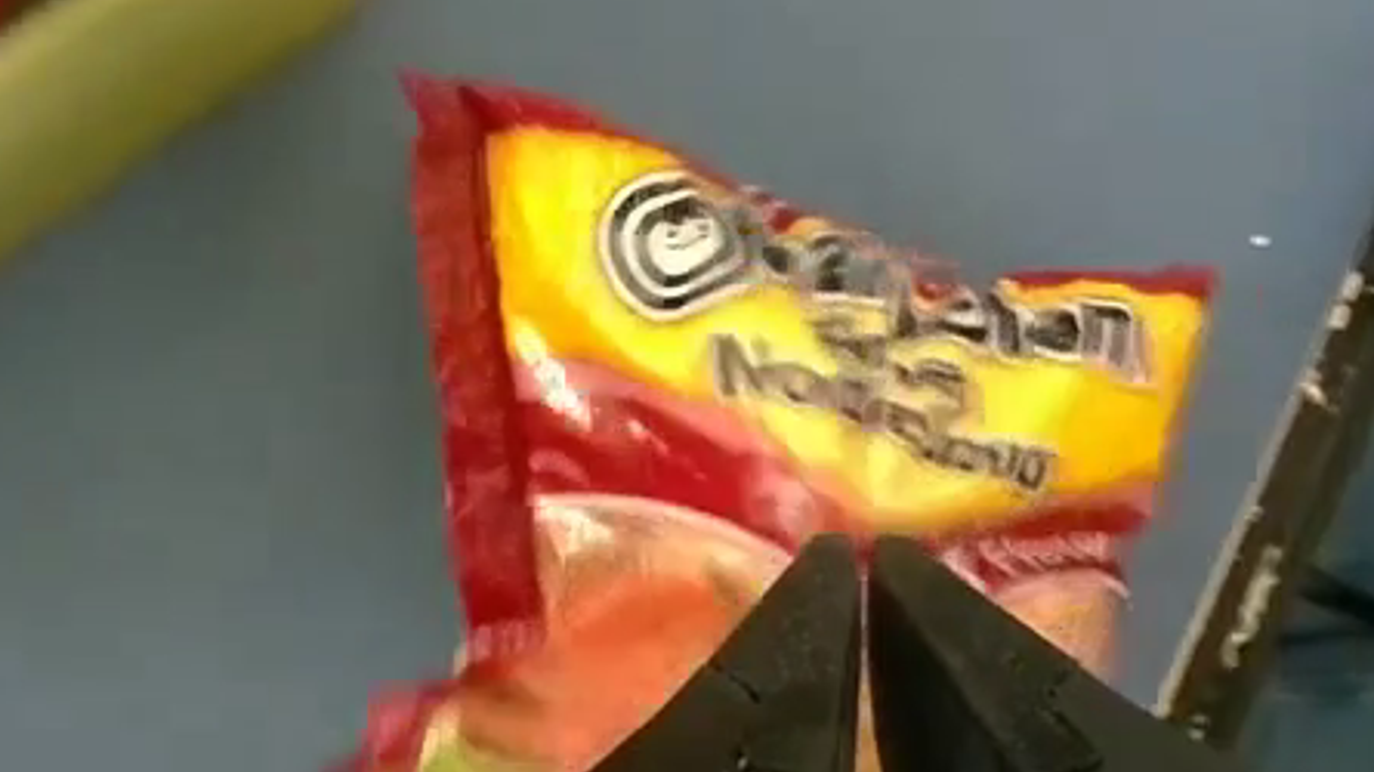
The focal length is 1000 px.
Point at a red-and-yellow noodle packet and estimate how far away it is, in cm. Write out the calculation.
Pixel: (739, 384)
Opposite edges: (447, 436), (1151, 496)
Span in the image = √((1151 - 447)² + (496 - 436)²) = 707 px
Actual span ≈ 10.3 cm
Distance = focal length · actual span / span in the image = 1000 · 10.3 / 707 = 14.6 cm
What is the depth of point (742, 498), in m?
0.133
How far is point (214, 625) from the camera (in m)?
0.162
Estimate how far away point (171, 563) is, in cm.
16.0
